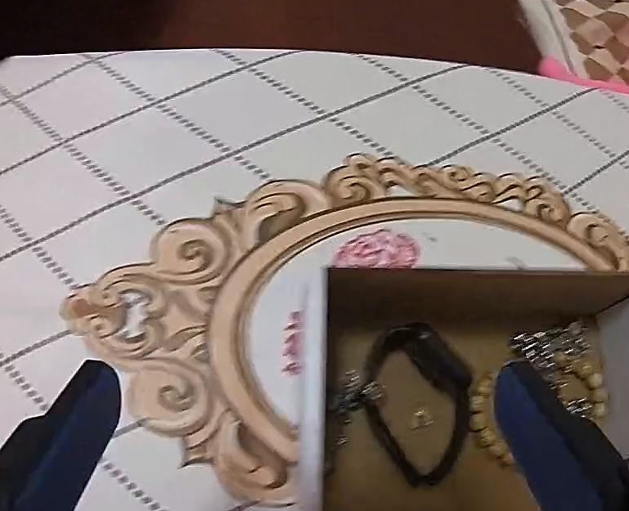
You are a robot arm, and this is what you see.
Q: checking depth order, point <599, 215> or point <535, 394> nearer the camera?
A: Point <535, 394>
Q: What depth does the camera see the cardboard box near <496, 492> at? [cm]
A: 22.2 cm
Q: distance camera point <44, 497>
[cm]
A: 6.8 cm
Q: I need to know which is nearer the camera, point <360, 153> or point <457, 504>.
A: Point <457, 504>
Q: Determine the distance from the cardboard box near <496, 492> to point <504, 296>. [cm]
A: 10.2 cm
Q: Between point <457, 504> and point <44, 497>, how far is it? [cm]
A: 20.7 cm
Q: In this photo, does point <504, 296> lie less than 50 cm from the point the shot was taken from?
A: Yes
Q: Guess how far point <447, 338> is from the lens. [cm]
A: 24.8 cm
